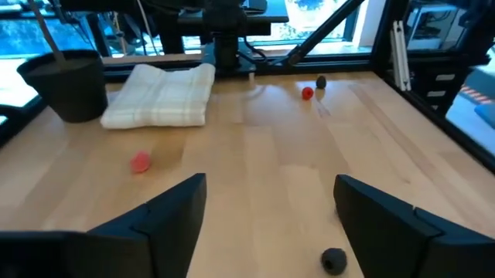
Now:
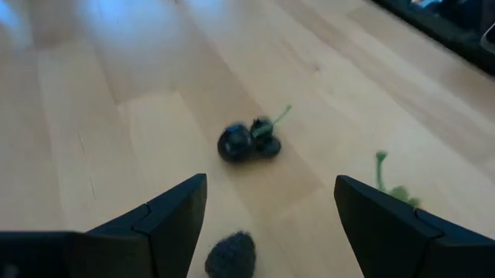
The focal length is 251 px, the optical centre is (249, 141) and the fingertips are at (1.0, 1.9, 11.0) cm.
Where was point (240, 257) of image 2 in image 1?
[339, 261]
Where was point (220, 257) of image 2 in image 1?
[329, 256]
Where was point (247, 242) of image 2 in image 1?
[342, 254]
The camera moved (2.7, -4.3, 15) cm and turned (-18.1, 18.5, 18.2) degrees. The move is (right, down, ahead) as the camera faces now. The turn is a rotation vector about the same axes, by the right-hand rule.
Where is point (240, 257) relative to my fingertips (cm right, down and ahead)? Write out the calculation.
Same point in image 1: (339, 261)
Lens distortion: small
With the camera's turn undone = (339, 261) rotated by (18.1, -18.5, -18.2) degrees = (268, 153)
Shift in y = 153 - 257 = -104 px
Pixels from centre = 153 - 141 = 12 px
Depth = (focal length × move down - pixels from centre × move ahead) / shift = (251 × (-4.3) - 12 × 15) / (-104) = (-1079.3 - 180) / (-104) = -1259.3 / (-104) = 12.1 cm
Right of the camera = (x - centre x) × depth / focal length = (240 - 249) × 12.1 / 251 = -0.4 cm
Down from the camera = (y - centre y) × depth / focal length = (257 - 141) × 12.1 / 251 = 5.6 cm
Offset = (right, down, depth) - fingertips = (-0.4, 5.6, 12.1) - (1.0, 1.9, 11.0) = (-1.4, 3.7, 1.1) cm
Would the fingertips close on that exact spot? no
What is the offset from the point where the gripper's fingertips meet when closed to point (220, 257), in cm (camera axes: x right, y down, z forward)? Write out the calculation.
Same point in image 1: (329, 256)
Lens distortion: small
With the camera's turn undone = (329, 256) rotated by (18.1, -18.5, -18.2) degrees = (259, 152)
Shift in y = 152 - 257 = -105 px
Pixels from centre = 152 - 141 = 11 px
Depth = (focal length × move down - pixels from centre × move ahead) / shift = (251 × (-4.3) - 11 × 15) / (-105) = (-1079.3 - 165) / (-105) = -1244.3 / (-105) = 11.9 cm
Right of the camera = (x - centre x) × depth / focal length = (220 - 249) × 11.9 / 251 = -1.4 cm
Down from the camera = (y - centre y) × depth / focal length = (257 - 141) × 11.9 / 251 = 5.5 cm
Offset = (right, down, depth) - fingertips = (-1.4, 5.5, 11.9) - (1.0, 1.9, 11.0) = (-2.4, 3.6, 0.9) cm
Would the fingertips close on that exact spot? no
